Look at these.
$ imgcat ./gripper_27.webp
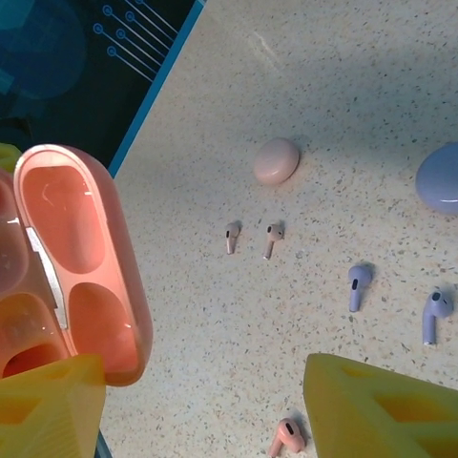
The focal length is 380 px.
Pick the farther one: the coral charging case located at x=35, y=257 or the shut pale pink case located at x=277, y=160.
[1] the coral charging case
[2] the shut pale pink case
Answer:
[2]
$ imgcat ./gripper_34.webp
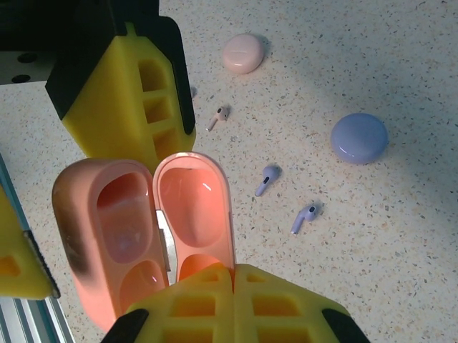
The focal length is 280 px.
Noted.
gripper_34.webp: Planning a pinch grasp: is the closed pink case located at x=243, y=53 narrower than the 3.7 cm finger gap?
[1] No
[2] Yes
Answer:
[1]
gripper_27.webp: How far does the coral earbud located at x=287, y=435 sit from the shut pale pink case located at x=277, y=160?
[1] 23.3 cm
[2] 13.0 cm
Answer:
[1]
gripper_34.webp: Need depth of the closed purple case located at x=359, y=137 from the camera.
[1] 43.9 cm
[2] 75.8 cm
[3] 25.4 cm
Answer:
[3]
